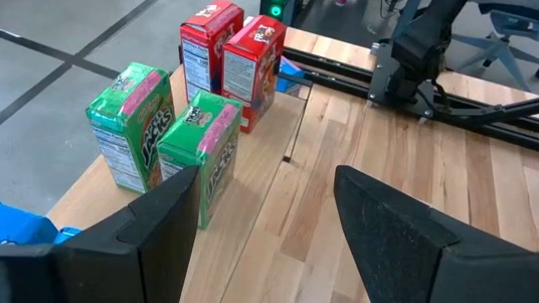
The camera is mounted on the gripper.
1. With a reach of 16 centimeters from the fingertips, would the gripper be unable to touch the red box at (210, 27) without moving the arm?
Yes
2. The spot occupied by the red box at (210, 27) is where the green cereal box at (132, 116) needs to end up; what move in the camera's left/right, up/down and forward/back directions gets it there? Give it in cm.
right: 5.7, up: 9.7 and forward: 8.1
